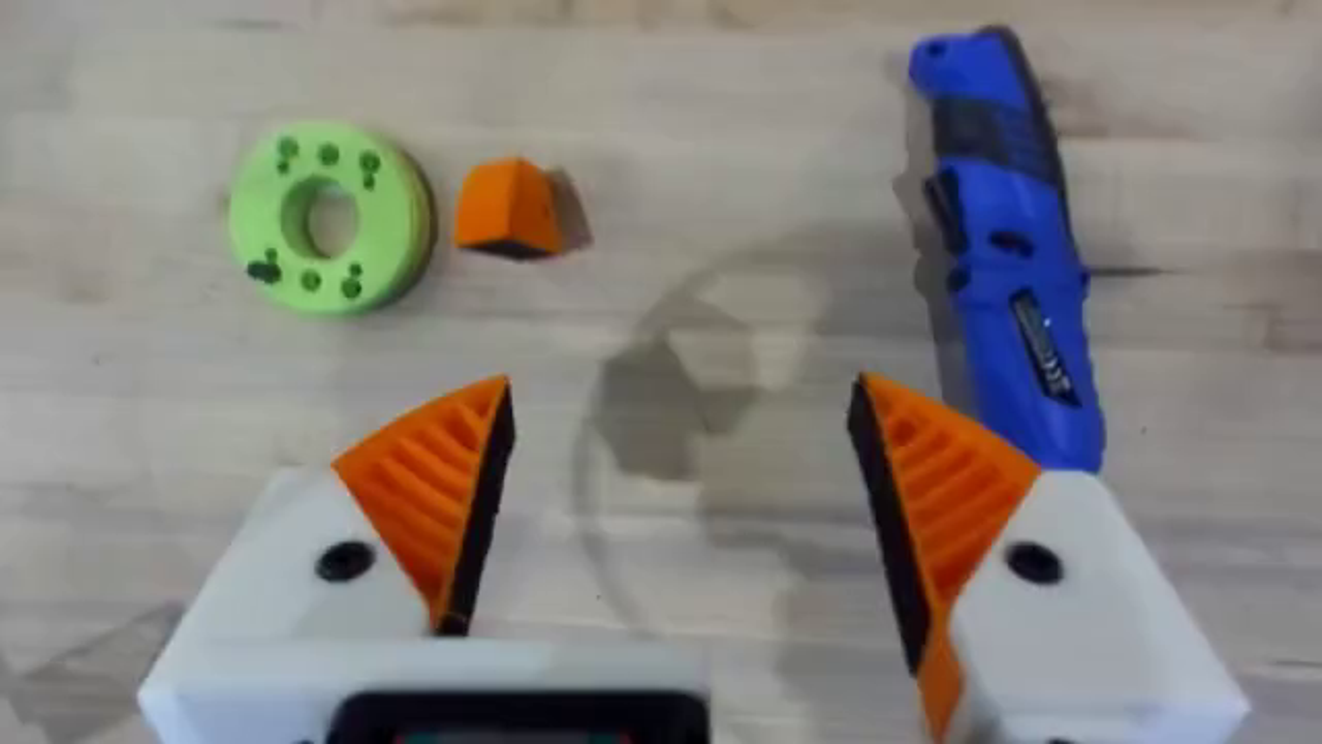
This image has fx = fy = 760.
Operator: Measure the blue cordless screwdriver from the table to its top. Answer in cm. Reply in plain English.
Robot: It's 4.5 centimeters tall.
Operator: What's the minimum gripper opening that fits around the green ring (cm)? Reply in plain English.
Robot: It measures about 9.0 centimeters.
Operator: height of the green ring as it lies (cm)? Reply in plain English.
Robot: It's 2.2 centimeters tall.
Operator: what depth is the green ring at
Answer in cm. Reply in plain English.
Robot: 33.9 centimeters, roughly.
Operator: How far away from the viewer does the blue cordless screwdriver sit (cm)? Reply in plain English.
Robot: It's about 29.9 centimeters away.
